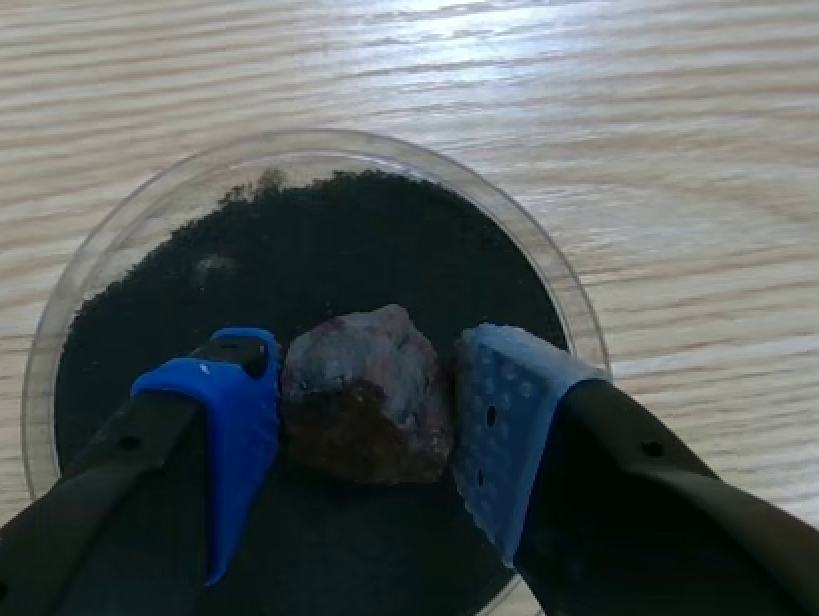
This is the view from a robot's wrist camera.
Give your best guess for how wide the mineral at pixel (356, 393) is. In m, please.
approx. 0.030 metres

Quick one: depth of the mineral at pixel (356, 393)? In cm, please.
approx. 12.9 centimetres

